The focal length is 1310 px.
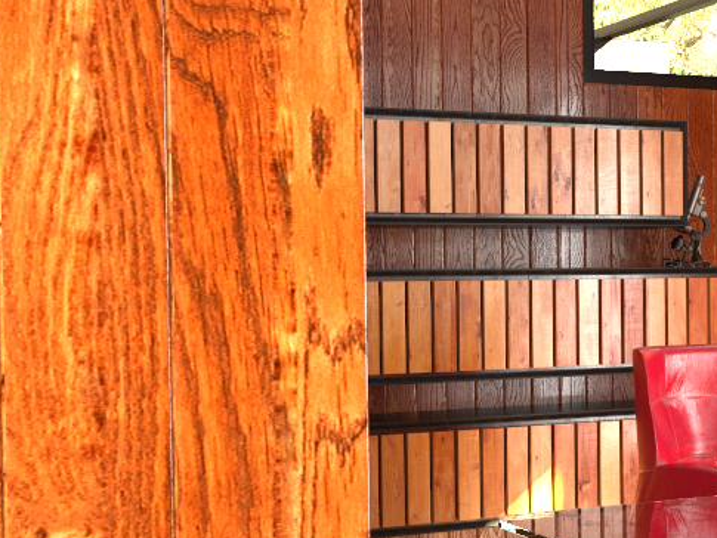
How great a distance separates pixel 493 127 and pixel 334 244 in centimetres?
359

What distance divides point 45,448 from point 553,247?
13.7 ft

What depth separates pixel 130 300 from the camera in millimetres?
946

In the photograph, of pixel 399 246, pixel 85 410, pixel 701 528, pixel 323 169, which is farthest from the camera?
pixel 399 246

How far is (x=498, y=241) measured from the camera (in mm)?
4885

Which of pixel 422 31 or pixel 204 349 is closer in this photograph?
pixel 204 349

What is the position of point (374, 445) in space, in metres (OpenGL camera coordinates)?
(0.05, -0.59, -4.36)

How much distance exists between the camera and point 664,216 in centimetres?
480

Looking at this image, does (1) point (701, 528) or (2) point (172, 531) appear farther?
(1) point (701, 528)

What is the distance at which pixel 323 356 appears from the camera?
3.28 feet

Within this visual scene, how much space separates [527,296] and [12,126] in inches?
147

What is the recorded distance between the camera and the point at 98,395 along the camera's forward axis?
94cm

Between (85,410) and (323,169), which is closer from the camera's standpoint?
(85,410)

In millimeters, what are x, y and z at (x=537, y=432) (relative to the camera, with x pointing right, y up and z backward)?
(630, -575, -4573)

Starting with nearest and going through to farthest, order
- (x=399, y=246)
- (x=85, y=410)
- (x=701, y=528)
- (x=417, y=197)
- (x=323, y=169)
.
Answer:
1. (x=85, y=410)
2. (x=323, y=169)
3. (x=701, y=528)
4. (x=417, y=197)
5. (x=399, y=246)

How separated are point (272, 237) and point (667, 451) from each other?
9.50 ft

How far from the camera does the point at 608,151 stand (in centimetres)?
469

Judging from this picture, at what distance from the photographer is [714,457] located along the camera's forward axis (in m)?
3.91

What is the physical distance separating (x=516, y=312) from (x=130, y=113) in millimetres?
3681

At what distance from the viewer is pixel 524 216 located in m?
4.60

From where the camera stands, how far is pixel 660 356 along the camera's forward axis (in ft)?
12.7

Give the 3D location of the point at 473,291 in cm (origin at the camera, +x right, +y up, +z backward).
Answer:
(40, -8, -449)

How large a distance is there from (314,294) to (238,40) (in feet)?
0.64
